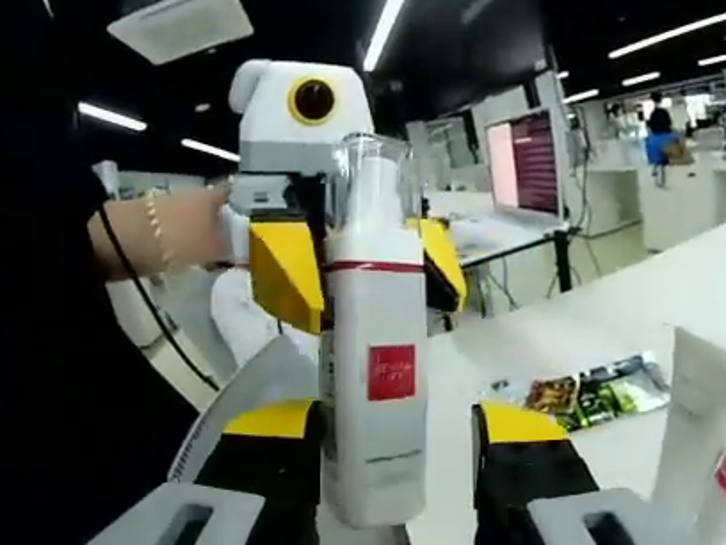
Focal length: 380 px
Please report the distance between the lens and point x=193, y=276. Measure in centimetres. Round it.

88 cm

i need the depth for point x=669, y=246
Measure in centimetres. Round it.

227 cm

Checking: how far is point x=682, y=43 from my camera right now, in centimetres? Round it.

318 cm

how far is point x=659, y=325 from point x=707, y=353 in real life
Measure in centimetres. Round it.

44 cm

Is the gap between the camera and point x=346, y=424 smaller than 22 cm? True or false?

true

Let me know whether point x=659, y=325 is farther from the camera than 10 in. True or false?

true

